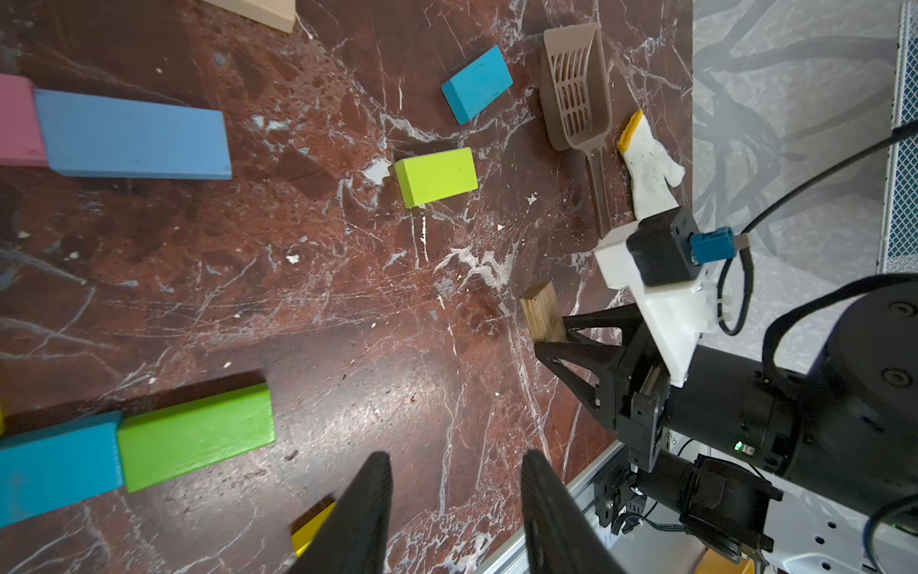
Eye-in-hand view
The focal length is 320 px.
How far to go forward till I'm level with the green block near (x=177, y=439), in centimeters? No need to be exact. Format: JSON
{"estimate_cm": 5}
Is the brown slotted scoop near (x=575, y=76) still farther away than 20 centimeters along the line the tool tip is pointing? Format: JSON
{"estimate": true}
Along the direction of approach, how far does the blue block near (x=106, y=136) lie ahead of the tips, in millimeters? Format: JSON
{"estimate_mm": 87}
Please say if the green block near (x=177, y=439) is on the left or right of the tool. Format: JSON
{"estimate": "left"}
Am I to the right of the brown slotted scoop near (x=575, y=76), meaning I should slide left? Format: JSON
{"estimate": false}
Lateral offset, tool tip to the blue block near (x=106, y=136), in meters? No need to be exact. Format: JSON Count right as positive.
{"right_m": -0.15}
